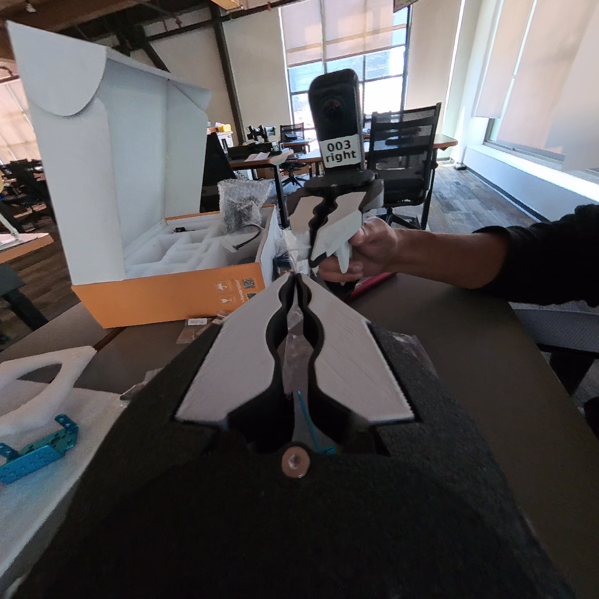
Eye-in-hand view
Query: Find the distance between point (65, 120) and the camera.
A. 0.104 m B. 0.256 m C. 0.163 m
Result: B
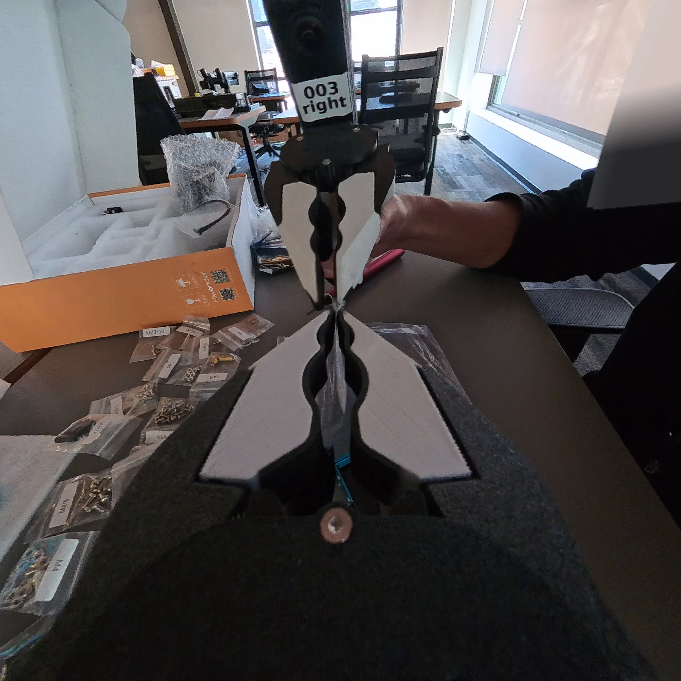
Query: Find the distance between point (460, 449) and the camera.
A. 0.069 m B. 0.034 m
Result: A
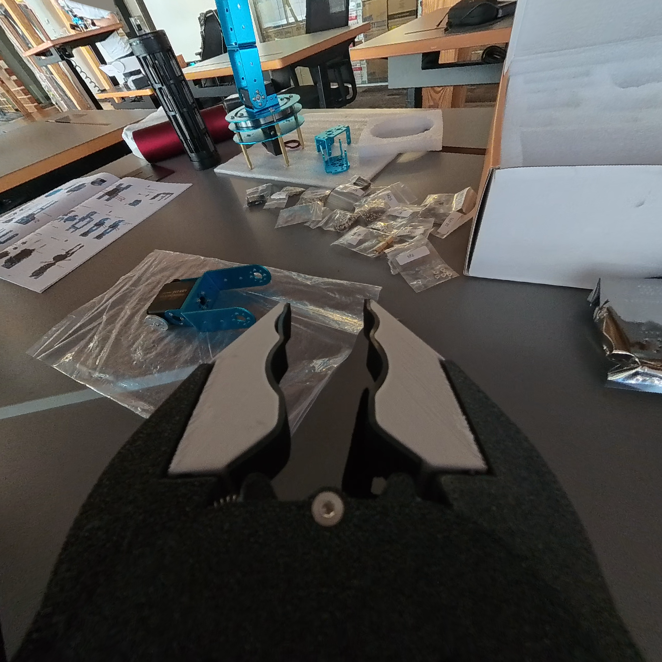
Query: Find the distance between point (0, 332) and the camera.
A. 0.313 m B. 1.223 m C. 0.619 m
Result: A
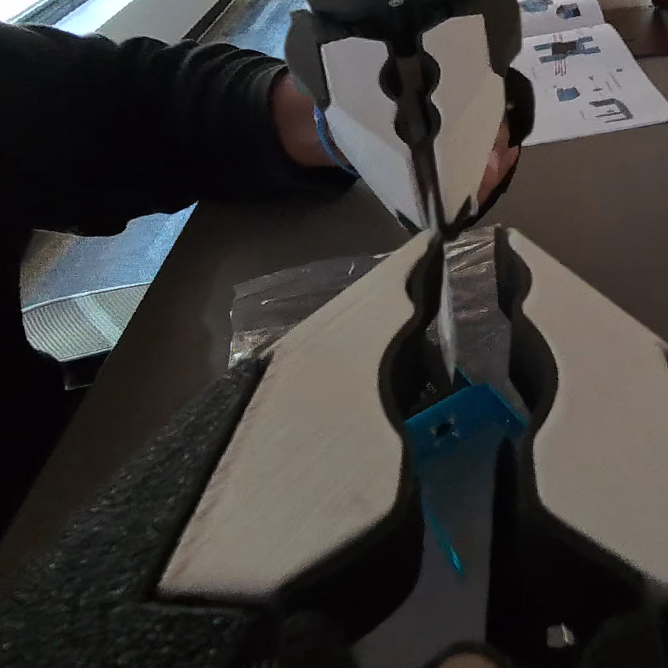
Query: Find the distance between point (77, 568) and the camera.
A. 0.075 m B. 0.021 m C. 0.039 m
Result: A
